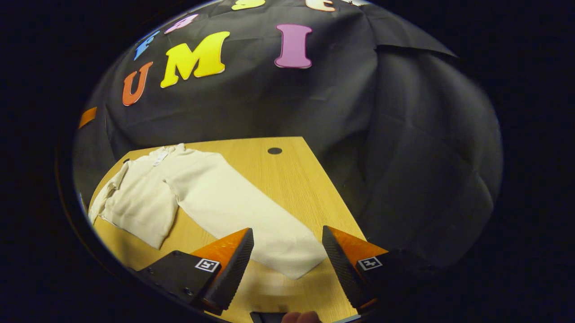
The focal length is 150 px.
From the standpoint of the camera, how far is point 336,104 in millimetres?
592

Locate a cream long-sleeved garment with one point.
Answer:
[139, 197]

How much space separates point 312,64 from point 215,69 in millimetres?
421

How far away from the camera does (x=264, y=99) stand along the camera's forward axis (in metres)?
0.553

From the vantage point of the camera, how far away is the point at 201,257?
69 millimetres

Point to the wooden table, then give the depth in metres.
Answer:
(278, 179), 0.374 metres

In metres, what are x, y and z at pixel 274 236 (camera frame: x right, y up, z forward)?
(-0.024, -0.140, 0.222)

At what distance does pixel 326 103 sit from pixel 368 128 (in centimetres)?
25.2

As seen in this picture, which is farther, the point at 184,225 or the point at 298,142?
the point at 298,142

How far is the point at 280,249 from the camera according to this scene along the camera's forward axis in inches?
7.82

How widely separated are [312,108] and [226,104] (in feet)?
1.260

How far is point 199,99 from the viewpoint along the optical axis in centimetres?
49.5

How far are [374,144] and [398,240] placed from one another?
51.5 centimetres

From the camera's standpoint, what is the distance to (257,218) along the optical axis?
0.257m

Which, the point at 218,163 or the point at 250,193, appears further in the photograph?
the point at 218,163

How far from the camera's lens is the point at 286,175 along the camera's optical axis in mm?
394

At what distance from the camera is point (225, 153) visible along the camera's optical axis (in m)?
0.504

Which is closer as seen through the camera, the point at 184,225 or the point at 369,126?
the point at 184,225

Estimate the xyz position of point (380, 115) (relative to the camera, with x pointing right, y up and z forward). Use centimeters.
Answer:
(41.9, 25.8, 52.1)
